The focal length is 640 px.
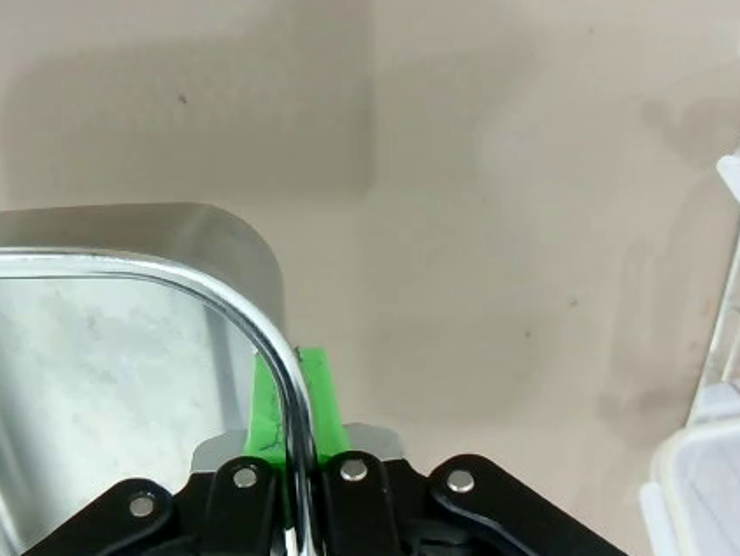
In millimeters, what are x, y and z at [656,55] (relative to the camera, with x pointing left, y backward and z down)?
(-124, -243, -93)

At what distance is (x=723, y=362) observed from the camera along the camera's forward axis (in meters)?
0.317

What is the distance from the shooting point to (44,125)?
0.237 meters

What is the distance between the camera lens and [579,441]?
331 millimetres

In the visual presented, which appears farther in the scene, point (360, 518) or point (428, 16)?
point (428, 16)

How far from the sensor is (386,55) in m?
0.237

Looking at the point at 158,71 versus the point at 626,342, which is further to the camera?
the point at 626,342

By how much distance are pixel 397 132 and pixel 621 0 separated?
4.34 inches

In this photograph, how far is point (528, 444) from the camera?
329 mm

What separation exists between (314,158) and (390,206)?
3.7cm

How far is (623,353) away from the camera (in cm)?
30.8

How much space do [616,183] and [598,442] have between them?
0.150 metres

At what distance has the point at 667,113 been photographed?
0.834 feet

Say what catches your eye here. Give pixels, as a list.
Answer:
- empty tin [18, 384]

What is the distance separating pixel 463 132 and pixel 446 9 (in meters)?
0.050

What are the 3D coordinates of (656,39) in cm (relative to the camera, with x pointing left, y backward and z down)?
(-12.3, -23.9, -9.9)

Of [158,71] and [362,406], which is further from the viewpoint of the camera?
[362,406]

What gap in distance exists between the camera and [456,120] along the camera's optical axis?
0.824 ft
